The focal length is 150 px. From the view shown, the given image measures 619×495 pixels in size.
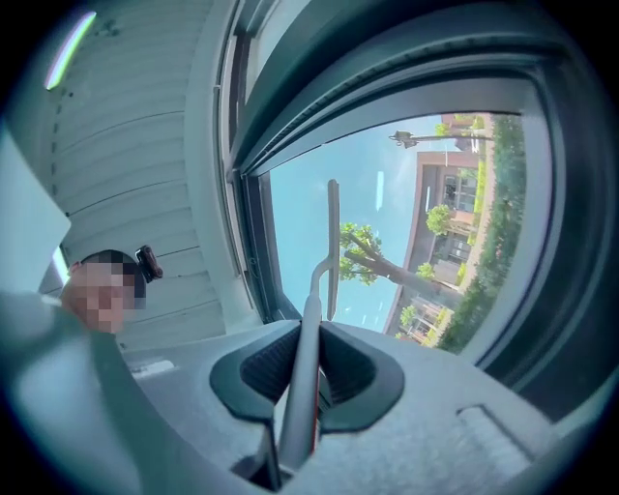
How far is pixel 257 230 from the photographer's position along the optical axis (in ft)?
2.003

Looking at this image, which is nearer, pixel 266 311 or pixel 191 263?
pixel 266 311

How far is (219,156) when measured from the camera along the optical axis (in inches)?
36.23

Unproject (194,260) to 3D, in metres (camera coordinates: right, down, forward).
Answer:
(-1.231, 0.122, 1.318)

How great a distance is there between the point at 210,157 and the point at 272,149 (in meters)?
1.119

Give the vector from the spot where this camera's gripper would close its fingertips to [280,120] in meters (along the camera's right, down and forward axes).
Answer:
(-0.038, -0.242, 0.065)

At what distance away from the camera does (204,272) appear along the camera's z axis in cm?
140.6

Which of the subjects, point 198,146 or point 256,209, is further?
point 198,146

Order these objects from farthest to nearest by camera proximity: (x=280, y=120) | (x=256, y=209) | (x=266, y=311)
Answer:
(x=266, y=311), (x=256, y=209), (x=280, y=120)

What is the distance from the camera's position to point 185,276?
129.4 centimetres

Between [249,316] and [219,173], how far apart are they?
1.095m

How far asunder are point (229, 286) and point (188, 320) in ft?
3.343

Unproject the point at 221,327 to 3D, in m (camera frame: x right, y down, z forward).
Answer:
(-1.218, 1.063, 1.669)

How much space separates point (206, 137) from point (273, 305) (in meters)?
1.370

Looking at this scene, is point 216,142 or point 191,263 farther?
point 191,263

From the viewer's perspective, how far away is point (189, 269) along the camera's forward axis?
4.277 ft

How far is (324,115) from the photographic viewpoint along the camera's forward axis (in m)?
0.138

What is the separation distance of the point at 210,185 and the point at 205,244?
0.548 m

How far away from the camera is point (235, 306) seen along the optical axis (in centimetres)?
94.6

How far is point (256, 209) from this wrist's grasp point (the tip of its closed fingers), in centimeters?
58.0

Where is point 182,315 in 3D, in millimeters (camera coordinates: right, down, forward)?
(-1562, 811, 1348)

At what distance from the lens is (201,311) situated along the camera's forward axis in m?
1.481

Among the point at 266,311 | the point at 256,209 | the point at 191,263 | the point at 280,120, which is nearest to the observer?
the point at 280,120

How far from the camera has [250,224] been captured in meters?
0.581

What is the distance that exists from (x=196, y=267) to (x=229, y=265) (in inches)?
18.50

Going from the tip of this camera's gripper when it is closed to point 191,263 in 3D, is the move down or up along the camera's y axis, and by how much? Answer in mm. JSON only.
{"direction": "down", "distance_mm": 100}
